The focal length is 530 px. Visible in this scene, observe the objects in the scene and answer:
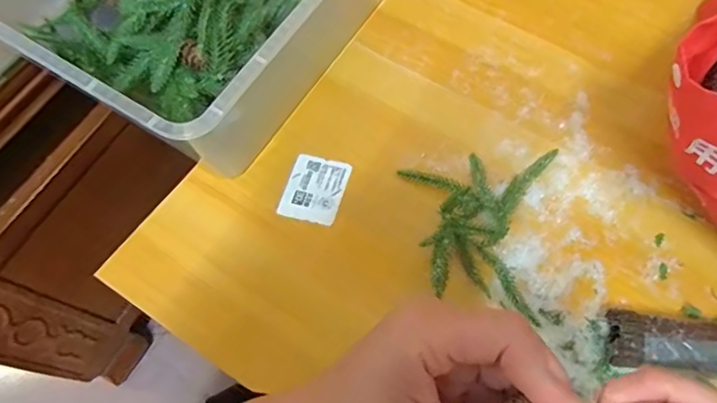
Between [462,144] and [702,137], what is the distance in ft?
0.715

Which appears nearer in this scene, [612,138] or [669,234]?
[669,234]

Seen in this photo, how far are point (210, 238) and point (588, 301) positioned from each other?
0.305 m

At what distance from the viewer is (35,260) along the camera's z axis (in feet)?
2.265

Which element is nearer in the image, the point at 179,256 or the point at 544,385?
the point at 544,385

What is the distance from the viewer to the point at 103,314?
81.8cm

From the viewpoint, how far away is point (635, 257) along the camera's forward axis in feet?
1.294

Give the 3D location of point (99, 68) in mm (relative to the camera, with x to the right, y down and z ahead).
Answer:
(-200, -105, 456)

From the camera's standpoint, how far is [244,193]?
47.3cm

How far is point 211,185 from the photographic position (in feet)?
1.563

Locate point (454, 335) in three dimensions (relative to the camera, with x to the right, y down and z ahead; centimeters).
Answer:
(3.4, 4.7, 18.3)

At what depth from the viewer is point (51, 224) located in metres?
0.690

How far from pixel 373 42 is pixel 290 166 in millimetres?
155

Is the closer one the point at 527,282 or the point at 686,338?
the point at 686,338

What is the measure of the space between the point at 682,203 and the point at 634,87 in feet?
0.386

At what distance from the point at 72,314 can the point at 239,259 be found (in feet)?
1.433

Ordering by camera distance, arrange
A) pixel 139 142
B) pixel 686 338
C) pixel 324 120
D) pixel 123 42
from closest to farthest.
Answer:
pixel 686 338 < pixel 123 42 < pixel 324 120 < pixel 139 142

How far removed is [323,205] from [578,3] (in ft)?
1.057

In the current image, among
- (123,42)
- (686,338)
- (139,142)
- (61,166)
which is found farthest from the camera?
(139,142)

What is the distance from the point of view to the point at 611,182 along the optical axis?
425 mm

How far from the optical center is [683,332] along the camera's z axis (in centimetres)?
34.2

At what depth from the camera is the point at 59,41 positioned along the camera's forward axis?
0.456 meters

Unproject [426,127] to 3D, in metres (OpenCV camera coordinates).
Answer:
(0.063, -0.066, 0.473)
